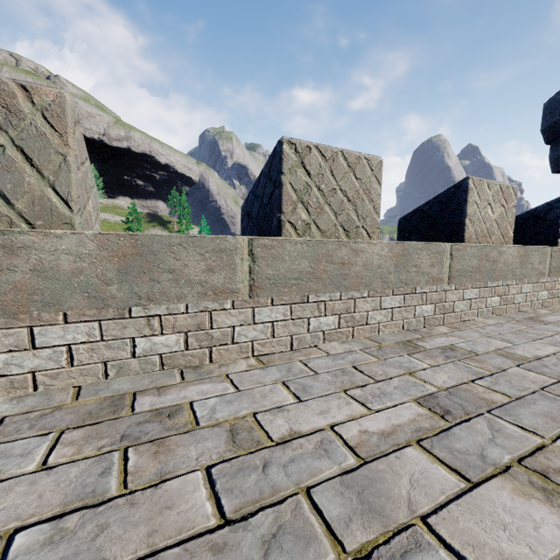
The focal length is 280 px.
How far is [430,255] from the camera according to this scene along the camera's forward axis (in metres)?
3.38

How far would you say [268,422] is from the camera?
1.55 metres

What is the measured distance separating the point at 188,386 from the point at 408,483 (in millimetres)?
1414

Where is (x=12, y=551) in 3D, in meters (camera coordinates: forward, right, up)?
(0.87, -0.83, -0.85)

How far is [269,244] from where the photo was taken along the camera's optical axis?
8.00 feet

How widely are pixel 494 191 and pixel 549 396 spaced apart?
141 inches

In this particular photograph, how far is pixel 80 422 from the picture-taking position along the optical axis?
156 centimetres

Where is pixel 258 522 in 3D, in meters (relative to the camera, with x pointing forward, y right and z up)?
(0.97, -0.07, -0.84)

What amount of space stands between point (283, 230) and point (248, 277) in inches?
27.2

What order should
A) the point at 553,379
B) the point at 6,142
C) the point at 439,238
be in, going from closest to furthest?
the point at 6,142 → the point at 553,379 → the point at 439,238

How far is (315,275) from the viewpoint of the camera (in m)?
2.68

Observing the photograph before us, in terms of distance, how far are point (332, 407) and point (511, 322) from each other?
3475 millimetres

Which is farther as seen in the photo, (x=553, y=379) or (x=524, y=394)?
(x=553, y=379)

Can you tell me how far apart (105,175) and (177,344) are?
82045 mm

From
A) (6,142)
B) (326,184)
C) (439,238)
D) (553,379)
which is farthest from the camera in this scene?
(439,238)

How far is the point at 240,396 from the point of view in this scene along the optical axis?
180cm

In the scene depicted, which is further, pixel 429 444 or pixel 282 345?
pixel 282 345

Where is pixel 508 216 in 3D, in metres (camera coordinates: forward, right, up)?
(4.55, 3.72, 1.03)

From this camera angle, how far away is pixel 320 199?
2.94m

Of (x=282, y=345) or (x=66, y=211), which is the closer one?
(x=66, y=211)

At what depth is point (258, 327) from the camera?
8.14 feet

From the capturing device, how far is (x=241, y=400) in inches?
69.3

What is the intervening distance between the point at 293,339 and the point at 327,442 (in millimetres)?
1298
